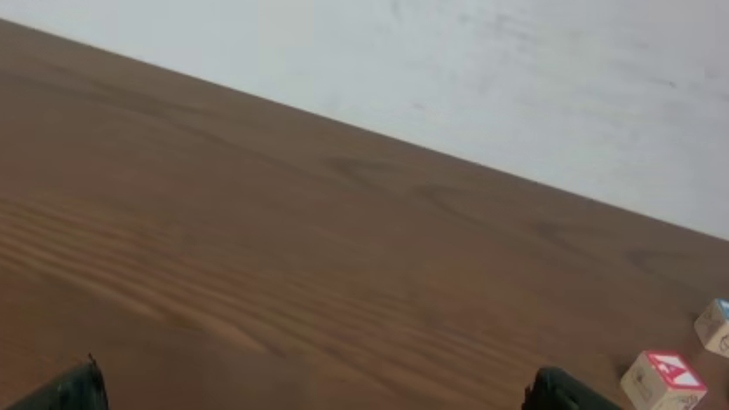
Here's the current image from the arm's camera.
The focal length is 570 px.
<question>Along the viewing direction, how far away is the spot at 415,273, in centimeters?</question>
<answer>Looking through the camera, the spot at 415,273 is about 42.0 centimeters away.</answer>
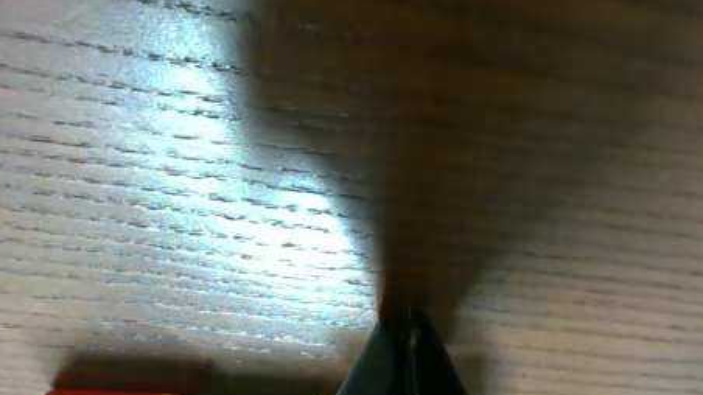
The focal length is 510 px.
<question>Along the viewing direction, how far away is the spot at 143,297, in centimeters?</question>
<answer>Looking through the camera, the spot at 143,297 is about 9.5 centimeters away.</answer>
